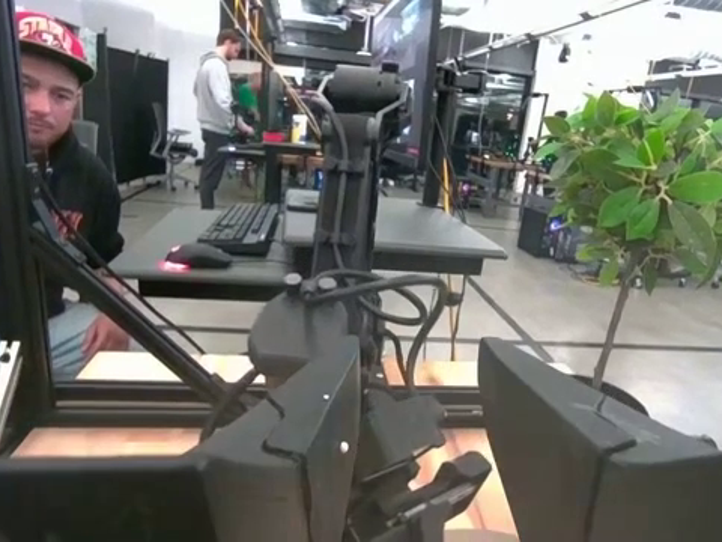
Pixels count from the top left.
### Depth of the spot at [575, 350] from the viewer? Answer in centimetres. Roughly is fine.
About 298 cm.

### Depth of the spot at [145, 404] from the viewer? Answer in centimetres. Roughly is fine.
About 61 cm.

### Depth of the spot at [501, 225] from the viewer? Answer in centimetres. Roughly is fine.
About 591 cm.

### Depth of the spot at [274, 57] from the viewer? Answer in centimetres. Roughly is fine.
About 460 cm.

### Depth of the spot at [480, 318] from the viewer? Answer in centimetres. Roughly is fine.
About 337 cm.

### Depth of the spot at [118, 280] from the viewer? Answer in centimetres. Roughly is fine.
About 60 cm.

